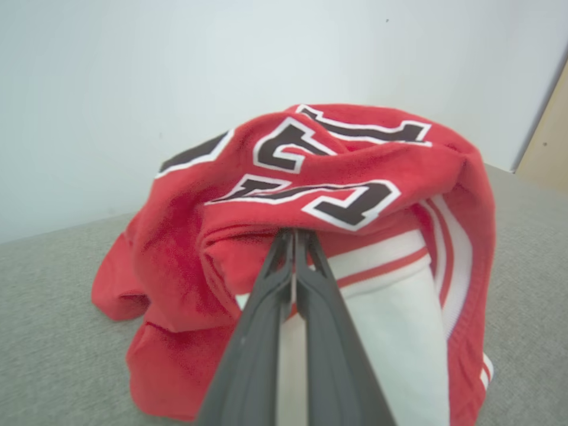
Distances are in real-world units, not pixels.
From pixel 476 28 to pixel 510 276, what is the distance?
70.1cm

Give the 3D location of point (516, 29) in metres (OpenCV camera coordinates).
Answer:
(0.604, -0.478, 0.718)

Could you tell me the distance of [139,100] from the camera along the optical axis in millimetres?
405

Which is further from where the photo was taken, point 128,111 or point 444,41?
point 444,41

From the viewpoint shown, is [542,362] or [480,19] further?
[480,19]

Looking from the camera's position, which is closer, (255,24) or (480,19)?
(255,24)

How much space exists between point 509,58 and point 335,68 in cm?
60.8

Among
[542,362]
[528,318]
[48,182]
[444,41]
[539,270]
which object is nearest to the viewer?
[542,362]

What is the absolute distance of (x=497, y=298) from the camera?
208 mm

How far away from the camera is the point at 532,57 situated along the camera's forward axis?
0.813 meters

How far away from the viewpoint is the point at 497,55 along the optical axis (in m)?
0.743

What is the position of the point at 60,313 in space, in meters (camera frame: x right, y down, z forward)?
(-0.134, 0.060, 0.168)

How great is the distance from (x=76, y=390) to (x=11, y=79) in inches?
14.79

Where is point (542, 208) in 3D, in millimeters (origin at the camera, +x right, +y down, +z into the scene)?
(333, -6, 351)

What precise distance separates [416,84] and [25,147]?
71.9 cm

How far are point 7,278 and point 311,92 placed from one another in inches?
19.47

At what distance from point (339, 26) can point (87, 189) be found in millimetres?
483

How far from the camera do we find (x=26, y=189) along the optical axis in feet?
1.255

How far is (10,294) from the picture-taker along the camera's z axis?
179mm

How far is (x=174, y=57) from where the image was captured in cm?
40.2

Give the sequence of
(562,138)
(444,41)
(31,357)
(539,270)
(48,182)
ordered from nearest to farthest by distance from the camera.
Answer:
1. (31,357)
2. (539,270)
3. (48,182)
4. (444,41)
5. (562,138)

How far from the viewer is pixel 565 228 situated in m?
0.313

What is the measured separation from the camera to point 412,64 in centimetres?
62.0
